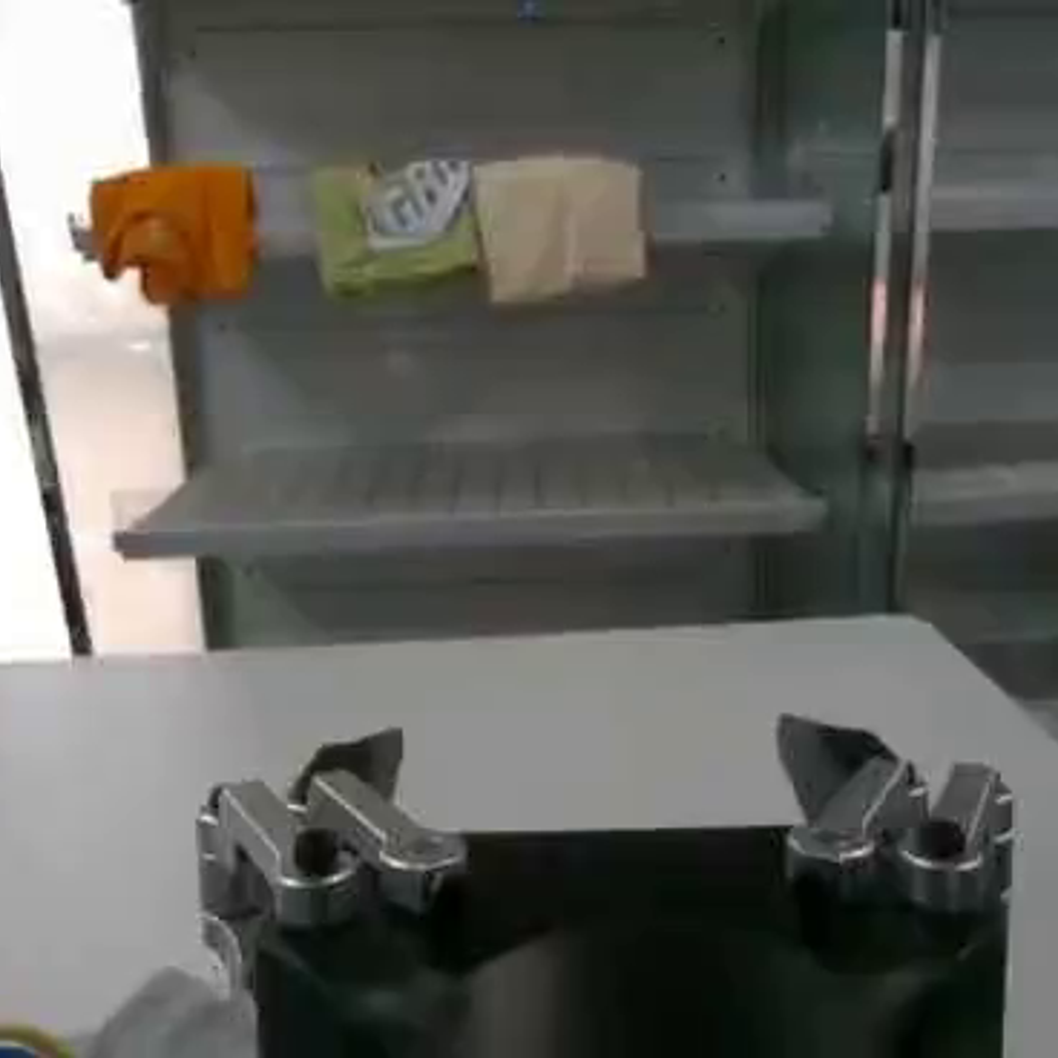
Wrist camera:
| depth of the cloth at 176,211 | 108 centimetres |
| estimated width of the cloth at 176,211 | 19 centimetres |
